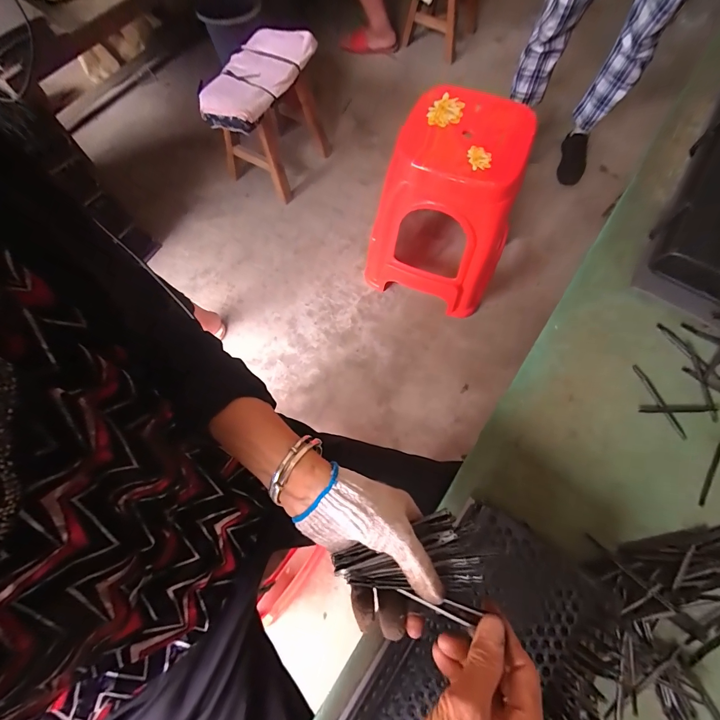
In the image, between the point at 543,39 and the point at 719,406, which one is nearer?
the point at 719,406

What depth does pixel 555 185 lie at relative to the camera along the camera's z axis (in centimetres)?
130.5

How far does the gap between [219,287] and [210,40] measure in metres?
1.113

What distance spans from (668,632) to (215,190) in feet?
5.489

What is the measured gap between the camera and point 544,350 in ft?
1.661

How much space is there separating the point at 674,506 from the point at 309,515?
445 mm

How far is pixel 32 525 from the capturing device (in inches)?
7.47

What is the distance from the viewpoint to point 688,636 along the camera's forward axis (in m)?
0.379

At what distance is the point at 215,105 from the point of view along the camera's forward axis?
3.451 ft

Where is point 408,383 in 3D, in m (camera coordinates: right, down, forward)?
(0.156, 0.073, 1.139)

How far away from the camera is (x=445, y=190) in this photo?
813 millimetres

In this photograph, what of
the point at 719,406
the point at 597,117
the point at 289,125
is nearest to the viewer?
the point at 719,406

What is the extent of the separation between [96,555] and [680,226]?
77.2 cm

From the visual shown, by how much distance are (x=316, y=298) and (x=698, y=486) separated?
1.024 metres

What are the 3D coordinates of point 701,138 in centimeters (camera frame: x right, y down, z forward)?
(53.8, -35.0, 56.4)

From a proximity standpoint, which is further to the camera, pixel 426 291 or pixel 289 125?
pixel 289 125

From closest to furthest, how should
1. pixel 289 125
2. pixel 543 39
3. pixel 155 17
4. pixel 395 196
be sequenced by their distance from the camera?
1. pixel 395 196
2. pixel 543 39
3. pixel 289 125
4. pixel 155 17

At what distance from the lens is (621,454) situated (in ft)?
1.492

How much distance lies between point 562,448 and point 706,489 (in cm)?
16.8

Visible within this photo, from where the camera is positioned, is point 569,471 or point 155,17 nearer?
point 569,471

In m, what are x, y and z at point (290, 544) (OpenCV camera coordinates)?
(-0.099, 0.263, 0.510)

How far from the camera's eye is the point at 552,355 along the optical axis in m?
0.505

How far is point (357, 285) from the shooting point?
48.34 inches
